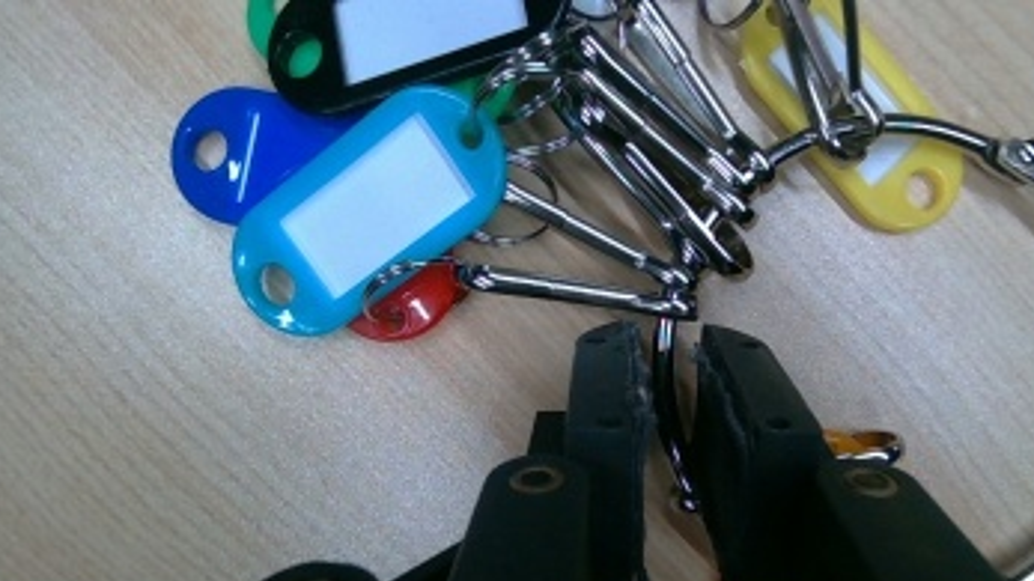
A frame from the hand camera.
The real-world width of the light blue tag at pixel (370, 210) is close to 20 millimeters.
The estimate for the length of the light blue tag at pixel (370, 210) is 47 millimeters.
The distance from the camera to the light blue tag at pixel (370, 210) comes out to 96 millimeters.
